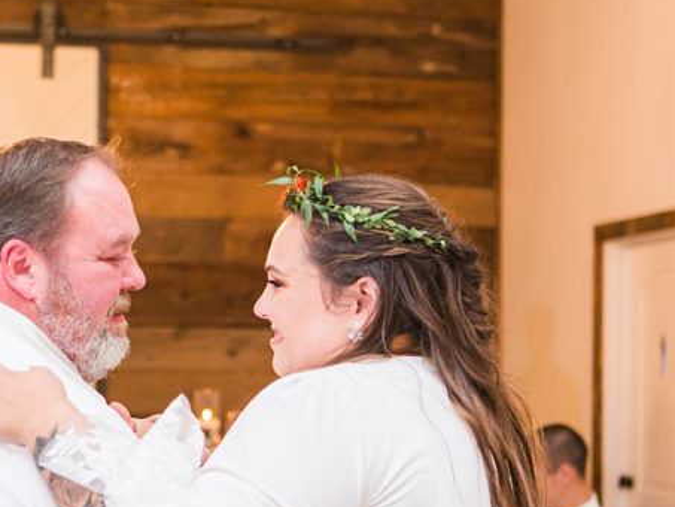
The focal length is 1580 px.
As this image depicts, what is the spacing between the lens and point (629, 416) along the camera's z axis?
836 cm

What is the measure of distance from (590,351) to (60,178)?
22.2 ft

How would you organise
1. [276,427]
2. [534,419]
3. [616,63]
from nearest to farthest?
[276,427] → [534,419] → [616,63]

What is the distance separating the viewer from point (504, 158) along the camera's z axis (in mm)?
9876

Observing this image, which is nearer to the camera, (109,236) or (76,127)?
(109,236)

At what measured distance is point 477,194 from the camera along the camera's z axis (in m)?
9.88

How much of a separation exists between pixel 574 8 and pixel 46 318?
7223 millimetres

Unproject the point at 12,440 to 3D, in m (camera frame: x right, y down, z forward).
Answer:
(-0.39, 0.22, 1.85)

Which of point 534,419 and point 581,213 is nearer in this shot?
point 534,419

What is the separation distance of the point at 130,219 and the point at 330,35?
7.57m

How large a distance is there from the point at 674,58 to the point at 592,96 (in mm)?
938

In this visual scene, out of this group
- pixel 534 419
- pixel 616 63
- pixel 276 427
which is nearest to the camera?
pixel 276 427

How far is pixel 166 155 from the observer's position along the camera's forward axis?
928 centimetres

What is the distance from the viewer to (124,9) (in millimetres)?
9277

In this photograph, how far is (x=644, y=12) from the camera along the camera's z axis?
26.8 feet

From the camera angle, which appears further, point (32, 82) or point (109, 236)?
point (32, 82)

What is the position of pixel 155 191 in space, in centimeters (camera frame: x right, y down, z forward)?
(-107, -36, 924)

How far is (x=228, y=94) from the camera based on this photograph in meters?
9.42

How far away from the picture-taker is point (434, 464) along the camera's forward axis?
6.05 feet

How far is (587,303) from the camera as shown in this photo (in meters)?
8.71

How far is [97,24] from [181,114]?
0.71 m

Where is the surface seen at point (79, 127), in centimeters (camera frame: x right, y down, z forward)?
(-151, -74, 919)

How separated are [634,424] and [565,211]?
136 centimetres
